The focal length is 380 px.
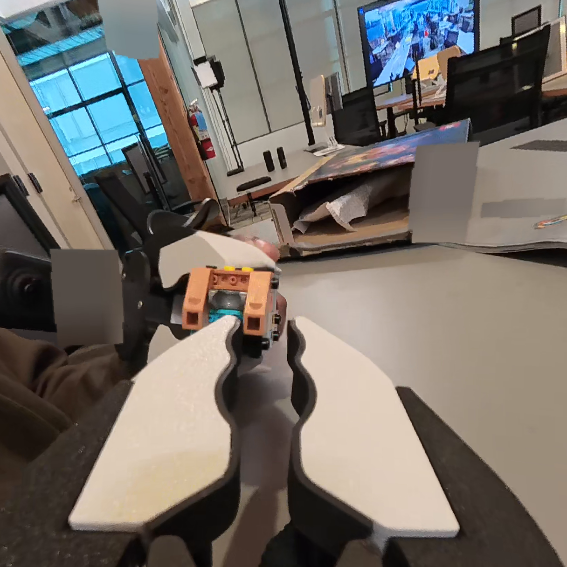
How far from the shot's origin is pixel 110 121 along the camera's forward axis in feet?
17.366

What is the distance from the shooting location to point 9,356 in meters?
0.350

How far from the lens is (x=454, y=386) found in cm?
23.8

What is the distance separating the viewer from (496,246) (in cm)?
38.8

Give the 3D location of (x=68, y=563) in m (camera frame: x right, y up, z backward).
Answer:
(-0.033, -0.043, -0.050)

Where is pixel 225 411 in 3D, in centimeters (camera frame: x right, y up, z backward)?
(-1.4, -3.1, -8.4)

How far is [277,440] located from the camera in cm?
23.2

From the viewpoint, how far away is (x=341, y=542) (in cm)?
6.3

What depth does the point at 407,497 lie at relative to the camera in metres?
0.064

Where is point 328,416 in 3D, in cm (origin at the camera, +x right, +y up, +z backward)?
(1.0, -3.1, -8.2)

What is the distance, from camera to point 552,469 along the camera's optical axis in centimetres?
17.1

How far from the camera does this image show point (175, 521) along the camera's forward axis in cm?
5.8
